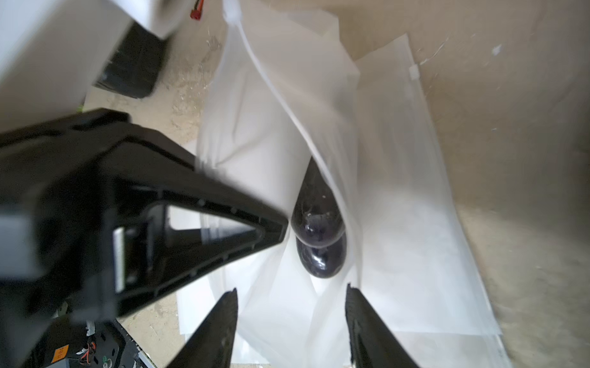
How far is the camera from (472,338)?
18.1 centimetres

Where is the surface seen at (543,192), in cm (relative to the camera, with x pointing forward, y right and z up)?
(17.3, 19.3, -0.6)

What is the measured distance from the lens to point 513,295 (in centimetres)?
17.5

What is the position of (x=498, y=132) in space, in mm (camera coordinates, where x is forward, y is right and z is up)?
(186, 172, 41)

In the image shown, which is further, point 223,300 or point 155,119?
point 155,119

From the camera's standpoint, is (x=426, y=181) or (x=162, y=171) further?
(x=426, y=181)

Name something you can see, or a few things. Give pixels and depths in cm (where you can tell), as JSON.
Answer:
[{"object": "dark purple eggplant", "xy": [318, 228], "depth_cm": 12.6}, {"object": "bag", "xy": [276, 106]}]

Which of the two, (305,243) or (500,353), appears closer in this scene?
(305,243)

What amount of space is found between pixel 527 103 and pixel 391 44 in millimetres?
124

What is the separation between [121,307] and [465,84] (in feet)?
0.924

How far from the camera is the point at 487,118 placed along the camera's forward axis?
190 mm

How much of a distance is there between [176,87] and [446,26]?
370 mm

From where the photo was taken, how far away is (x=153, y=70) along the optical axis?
0.356m

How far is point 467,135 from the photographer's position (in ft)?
0.636

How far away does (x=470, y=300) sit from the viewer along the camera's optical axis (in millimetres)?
183

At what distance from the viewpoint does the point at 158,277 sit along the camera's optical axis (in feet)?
0.307

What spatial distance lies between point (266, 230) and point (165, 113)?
345 mm

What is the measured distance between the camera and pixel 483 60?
0.194 m
